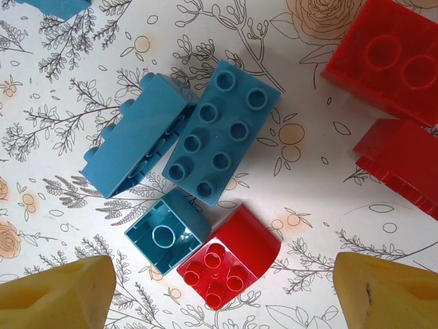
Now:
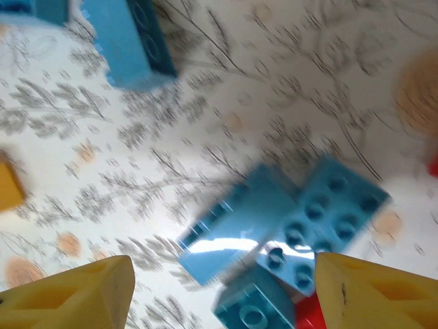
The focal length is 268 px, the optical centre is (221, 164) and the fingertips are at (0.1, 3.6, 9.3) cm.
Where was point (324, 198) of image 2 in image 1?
[219, 101]
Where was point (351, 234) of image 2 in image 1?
[246, 133]
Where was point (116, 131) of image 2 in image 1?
[36, 63]
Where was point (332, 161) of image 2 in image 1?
[224, 63]
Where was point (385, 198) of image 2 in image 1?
[278, 97]
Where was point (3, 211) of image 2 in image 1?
out of view
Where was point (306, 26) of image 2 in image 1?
out of view
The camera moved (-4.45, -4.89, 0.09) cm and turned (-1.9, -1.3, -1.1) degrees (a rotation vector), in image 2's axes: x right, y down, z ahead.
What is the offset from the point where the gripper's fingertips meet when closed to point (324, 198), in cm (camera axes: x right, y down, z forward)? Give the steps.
Same point in image 1: (219, 101)
Lens distortion: small
Corrected for the turn = (219, 101) rotated by (1.9, 1.3, 1.1) degrees = (226, 92)
Parallax in y = 92 − 198 = -106 px
Pixels from centre = 92 − 164 = -72 px
Depth = (focal length × move down − pixels from centre × move ahead) / parallax = (268 × (-4.89) − (-72) × 0.09) / (-106) = (-1310.52 − (-6.48)) / (-106) = -1304.04 / (-106) = 12.3 cm
Right of the camera = (x − centre x) × depth / focal length = (324 − 221) × 12.3 / 268 = 4.7 cm
Down from the camera = (y − centre y) × depth / focal length = (198 − 164) × 12.3 / 268 = 1.6 cm
Offset = (right, down, depth) − fingertips = (4.7, 1.6, 12.3) − (0.1, 3.6, 9.3) = (4.6, -2.0, 3.0) cm
Between the fingers? no
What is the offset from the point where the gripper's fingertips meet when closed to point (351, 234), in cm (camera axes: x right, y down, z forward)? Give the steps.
Same point in image 1: (246, 133)
Lens distortion: small
Corrected for the turn = (246, 133) rotated by (1.9, 1.3, 1.1) degrees = (253, 124)
Parallax in y = 124 − 234 = -110 px
Pixels from centre = 124 − 164 = -40 px
Depth = (focal length × move down − pixels from centre × move ahead) / parallax = (268 × (-4.89) − (-40) × 0.09) / (-110) = (-1310.52 − (-3.6)) / (-110) = -1306.92 / (-110) = 11.9 cm
Right of the camera = (x − centre x) × depth / focal length = (351 − 221) × 11.9 / 268 = 5.8 cm
Down from the camera = (y − centre y) × depth / focal length = (234 − 164) × 11.9 / 268 = 3.1 cm
Offset = (right, down, depth) − fingertips = (5.8, 3.1, 11.9) − (0.1, 3.6, 9.3) = (5.7, -0.5, 2.6) cm
Between the fingers? no
